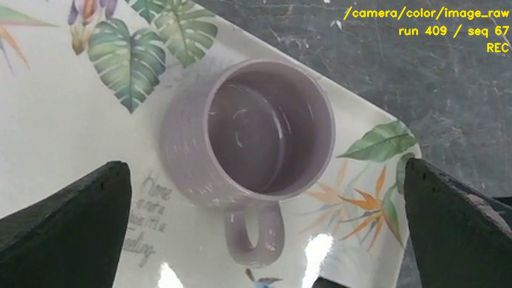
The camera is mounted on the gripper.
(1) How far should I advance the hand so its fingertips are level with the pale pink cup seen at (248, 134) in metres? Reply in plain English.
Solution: 0.147 meters along the approach axis.
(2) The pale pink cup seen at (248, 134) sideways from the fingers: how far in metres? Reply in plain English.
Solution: 0.015 meters to the left, approximately.
